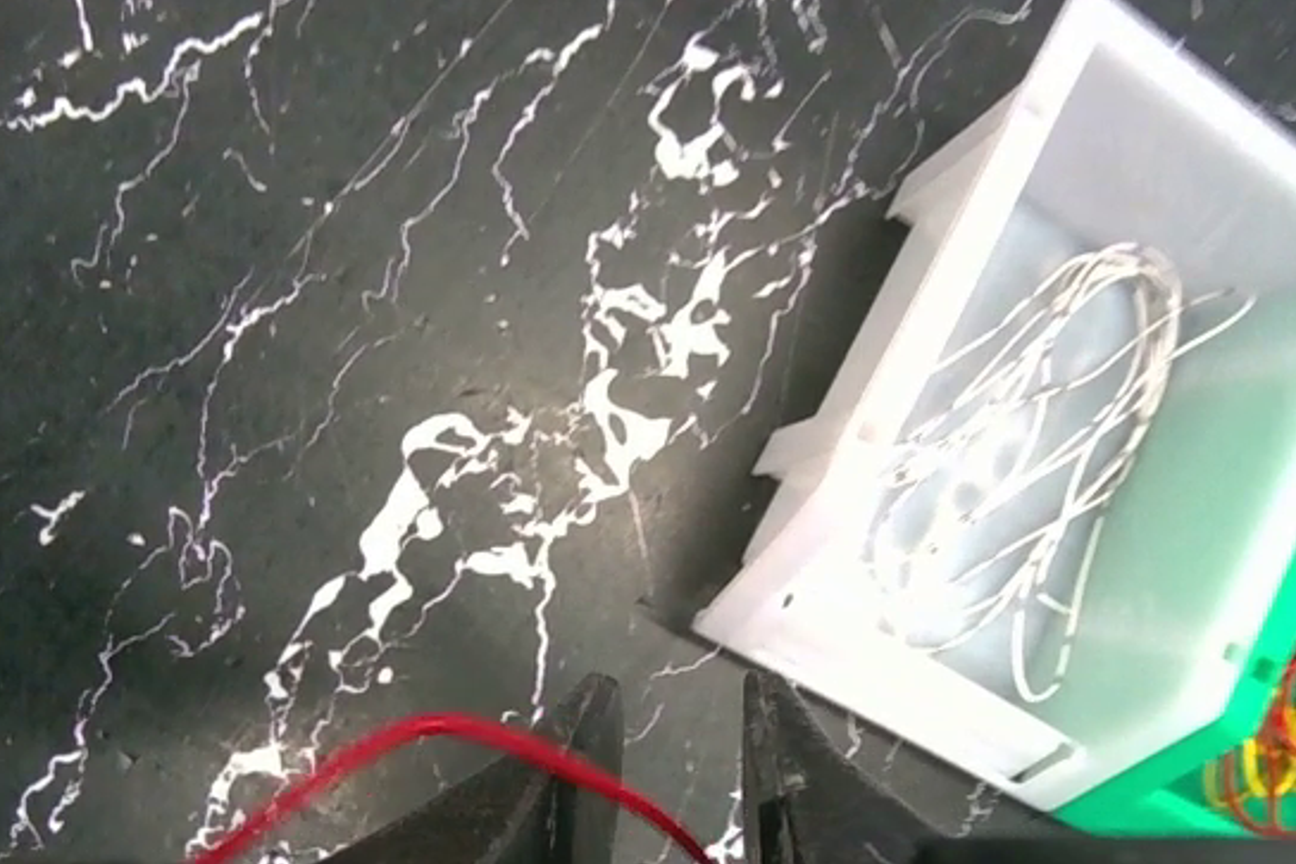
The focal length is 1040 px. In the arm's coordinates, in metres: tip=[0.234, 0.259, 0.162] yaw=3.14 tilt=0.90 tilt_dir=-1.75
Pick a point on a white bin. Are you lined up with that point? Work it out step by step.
White bin: at (1125, 153)
Going straight down, the gripper lands at: (584, 641)
Error right in the picture ≈ 0.143 m
Error up in the picture ≈ 0.132 m
Picture right, in the arm's axes = (cos(yaw), sin(yaw)) = (cos(3.14), sin(3.14)) = (-1.000, 0.002)
Picture up, in the arm's axes = (-sin(yaw), cos(yaw)) = (-0.002, -1.000)
Move = error right × picture right + error up × picture up = 0.143 × (-1.000, 0.002) + 0.132 × (-0.002, -1.000) = (-0.143, -0.132) m
New position = tip + move = (0.234, 0.259) + (-0.143, -0.132) = (0.091, 0.127) m
Distance to move = √((-0.143)² + (-0.132)²) = 0.195 m
Lined up (within 0.02 m)? 0.195 ≥ 0.02, so no
